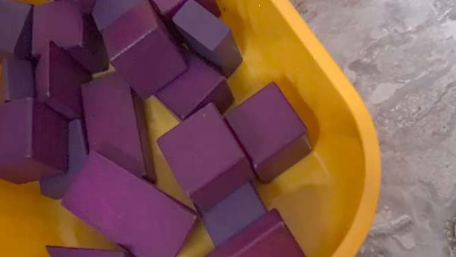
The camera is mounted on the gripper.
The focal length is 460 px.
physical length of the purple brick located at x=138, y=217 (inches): 2.4
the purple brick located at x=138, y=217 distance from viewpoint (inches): 8.4
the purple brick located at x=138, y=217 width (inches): 1.2
